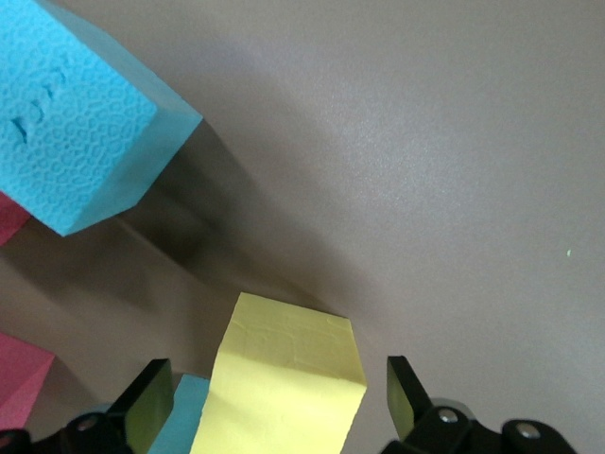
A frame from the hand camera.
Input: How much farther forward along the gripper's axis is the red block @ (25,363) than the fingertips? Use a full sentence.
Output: The approach-axis offset between the TCP and the red block @ (25,363) is 30 mm.
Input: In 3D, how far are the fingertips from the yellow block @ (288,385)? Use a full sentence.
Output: Distance from the claw tips to the yellow block @ (288,385) is estimated at 29 mm.
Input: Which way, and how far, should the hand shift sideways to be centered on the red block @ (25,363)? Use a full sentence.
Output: To line the gripper up with the red block @ (25,363), it needs to move 138 mm left.
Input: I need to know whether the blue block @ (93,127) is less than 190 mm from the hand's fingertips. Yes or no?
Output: yes
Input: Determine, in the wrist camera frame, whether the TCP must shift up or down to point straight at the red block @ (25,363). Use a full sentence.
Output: In the camera picture, the vertical way to aim at the red block @ (25,363) is down.
